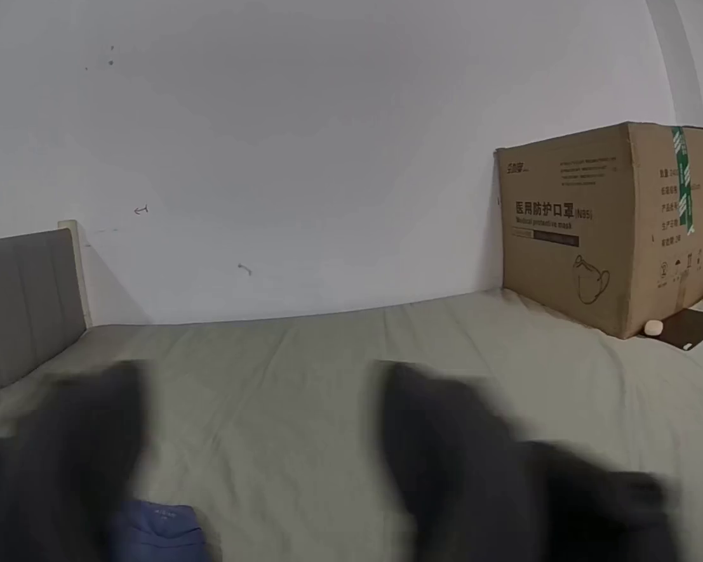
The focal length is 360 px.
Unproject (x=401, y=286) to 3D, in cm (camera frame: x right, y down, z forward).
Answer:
(17.1, 2.1, 125.5)

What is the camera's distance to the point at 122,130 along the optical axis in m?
0.95

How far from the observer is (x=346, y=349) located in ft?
2.96

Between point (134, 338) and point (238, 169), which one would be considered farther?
point (238, 169)

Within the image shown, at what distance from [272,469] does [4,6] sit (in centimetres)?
190.2

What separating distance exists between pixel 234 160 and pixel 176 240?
33.0cm

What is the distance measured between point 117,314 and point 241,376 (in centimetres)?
65.4

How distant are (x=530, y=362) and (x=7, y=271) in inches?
49.07

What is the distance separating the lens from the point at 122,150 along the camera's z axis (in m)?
0.97

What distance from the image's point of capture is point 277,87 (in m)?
1.03

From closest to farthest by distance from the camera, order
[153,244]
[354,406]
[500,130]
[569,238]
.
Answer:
[354,406] < [569,238] < [153,244] < [500,130]

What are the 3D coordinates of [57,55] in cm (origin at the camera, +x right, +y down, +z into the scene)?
(-104.8, -80.0, 81.3)

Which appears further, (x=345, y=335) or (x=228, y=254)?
(x=228, y=254)

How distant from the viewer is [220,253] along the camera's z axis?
111.2cm

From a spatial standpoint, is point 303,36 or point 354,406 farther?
point 303,36

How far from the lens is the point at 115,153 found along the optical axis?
0.96 m

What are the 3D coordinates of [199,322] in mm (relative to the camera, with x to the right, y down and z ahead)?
(-506, 155, 1151)

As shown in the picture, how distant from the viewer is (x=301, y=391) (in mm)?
709

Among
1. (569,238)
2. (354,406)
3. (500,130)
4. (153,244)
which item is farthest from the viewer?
(500,130)

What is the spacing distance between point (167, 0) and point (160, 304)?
1.10 m

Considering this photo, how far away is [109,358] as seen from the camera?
2.658ft

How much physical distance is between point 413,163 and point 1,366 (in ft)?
4.41

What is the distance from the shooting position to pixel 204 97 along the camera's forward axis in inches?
38.76
